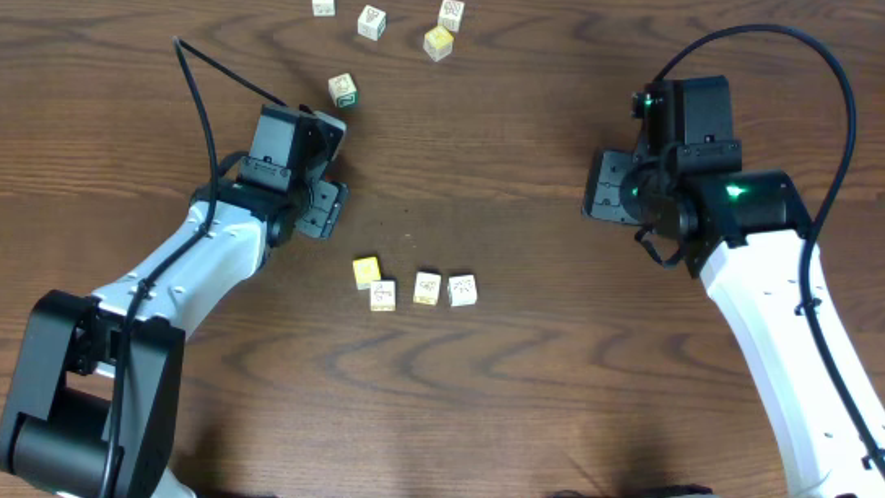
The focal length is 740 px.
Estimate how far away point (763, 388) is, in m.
0.481
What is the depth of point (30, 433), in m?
0.461
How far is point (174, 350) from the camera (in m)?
0.461
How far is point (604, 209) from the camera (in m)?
0.695
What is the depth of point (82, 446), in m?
0.458
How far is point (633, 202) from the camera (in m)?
0.655
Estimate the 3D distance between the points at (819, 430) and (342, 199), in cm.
53.2
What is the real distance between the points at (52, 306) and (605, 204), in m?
0.482
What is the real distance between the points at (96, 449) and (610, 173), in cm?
49.2
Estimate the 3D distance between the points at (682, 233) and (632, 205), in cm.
13.8
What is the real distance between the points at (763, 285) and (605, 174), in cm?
23.3
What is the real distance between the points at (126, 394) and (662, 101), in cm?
44.7
